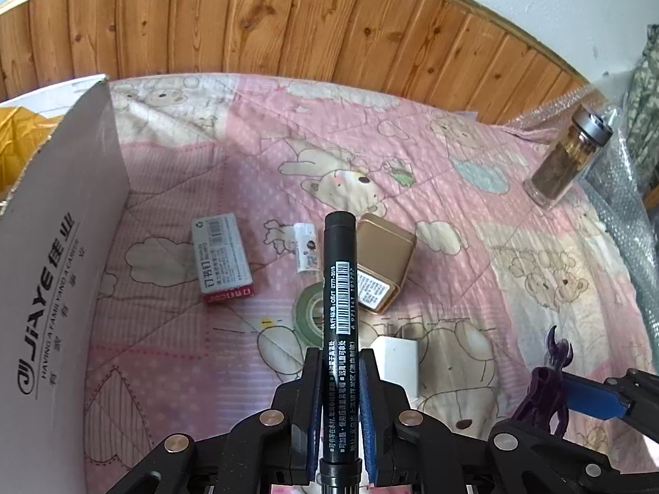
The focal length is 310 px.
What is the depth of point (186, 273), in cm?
21.4
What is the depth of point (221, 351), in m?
0.19
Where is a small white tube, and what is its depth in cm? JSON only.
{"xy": [305, 247], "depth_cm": 24.4}
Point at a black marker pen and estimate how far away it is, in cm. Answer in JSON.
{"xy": [340, 327], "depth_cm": 11.5}
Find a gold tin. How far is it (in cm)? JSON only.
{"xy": [385, 266], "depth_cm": 20.8}
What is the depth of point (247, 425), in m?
0.08
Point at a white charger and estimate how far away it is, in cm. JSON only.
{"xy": [400, 362], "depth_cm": 19.9}
